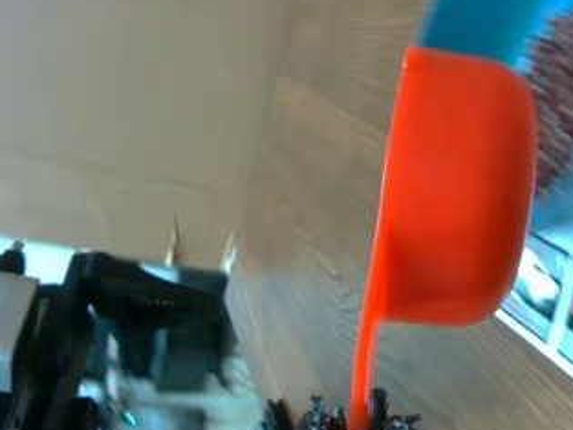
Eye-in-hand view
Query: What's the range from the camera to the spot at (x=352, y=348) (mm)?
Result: Roughly 598 mm from the viewpoint.
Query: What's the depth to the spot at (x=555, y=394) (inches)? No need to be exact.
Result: Roughly 13 in from the viewpoint.
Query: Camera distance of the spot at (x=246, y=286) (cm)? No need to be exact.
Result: I'd estimate 104 cm.
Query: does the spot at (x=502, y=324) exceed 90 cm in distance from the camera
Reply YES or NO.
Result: NO
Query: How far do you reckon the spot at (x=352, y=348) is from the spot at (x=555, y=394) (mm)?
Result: Roughly 288 mm in a straight line.
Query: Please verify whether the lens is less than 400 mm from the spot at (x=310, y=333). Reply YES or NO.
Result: NO
